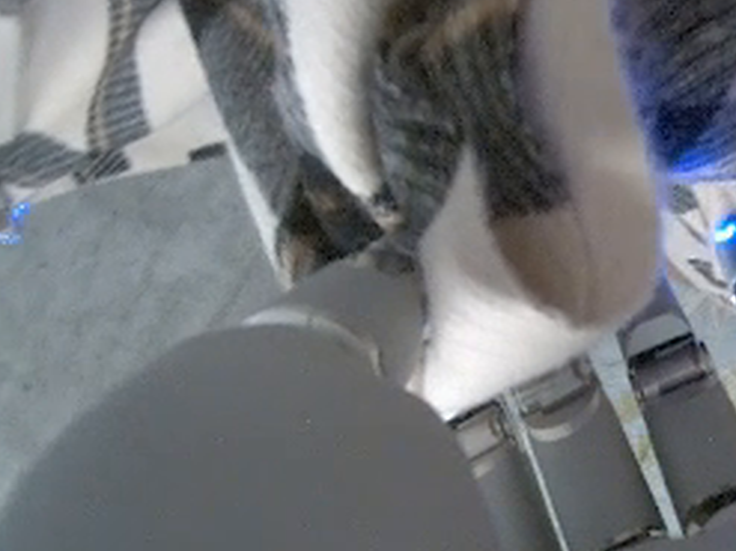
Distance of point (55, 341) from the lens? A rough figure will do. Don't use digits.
one hundred five centimetres
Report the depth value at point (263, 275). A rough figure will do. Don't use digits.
one hundred seventeen centimetres
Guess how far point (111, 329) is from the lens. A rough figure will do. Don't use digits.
one hundred eight centimetres
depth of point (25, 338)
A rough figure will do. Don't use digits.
one hundred four centimetres
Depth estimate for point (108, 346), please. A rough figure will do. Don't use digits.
one hundred nine centimetres
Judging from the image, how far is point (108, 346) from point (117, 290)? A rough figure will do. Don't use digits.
eight centimetres
